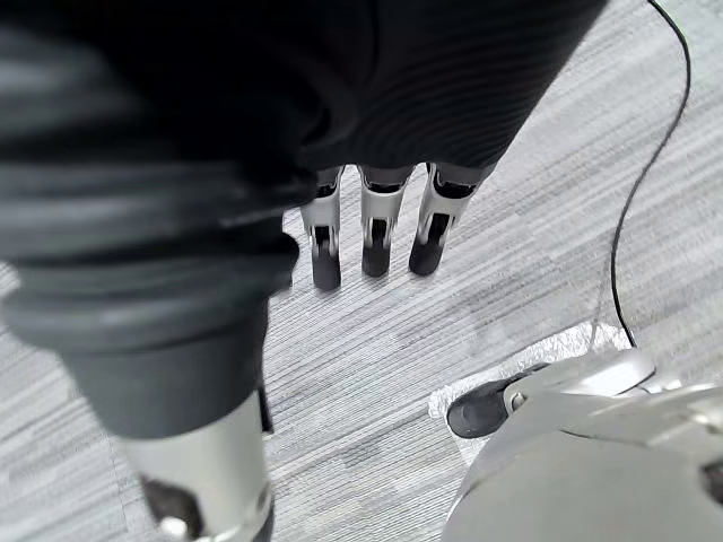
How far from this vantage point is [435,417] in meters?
0.535

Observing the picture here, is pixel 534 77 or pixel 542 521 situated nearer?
pixel 534 77

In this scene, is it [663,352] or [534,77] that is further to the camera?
[663,352]

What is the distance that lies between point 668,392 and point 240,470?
198mm

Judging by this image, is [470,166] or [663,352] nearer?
[470,166]

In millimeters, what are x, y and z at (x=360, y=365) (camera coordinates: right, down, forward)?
(17, 138, 582)

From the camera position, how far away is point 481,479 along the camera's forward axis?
16.8 centimetres

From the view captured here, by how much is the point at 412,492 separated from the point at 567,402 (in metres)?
0.416

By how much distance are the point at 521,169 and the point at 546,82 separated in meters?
0.567

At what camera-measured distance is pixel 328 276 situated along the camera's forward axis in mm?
181

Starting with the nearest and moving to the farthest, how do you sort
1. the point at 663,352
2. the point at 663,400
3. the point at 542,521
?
the point at 542,521 < the point at 663,400 < the point at 663,352

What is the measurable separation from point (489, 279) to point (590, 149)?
0.255 metres

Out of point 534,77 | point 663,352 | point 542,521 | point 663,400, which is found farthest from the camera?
point 663,352

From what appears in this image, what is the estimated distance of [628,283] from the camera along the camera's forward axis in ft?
1.606

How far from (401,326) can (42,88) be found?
0.558m

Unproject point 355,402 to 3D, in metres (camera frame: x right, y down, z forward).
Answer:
(0.007, 0.198, 0.574)

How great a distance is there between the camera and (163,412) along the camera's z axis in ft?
0.182

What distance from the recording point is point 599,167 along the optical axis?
524mm

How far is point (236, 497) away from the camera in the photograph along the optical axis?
0.071 meters

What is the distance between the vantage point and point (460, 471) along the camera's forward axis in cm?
51.3

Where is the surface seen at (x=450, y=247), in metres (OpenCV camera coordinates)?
(0.165, -0.061, 0.570)

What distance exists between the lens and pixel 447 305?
557 mm

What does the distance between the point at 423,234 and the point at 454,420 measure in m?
0.459
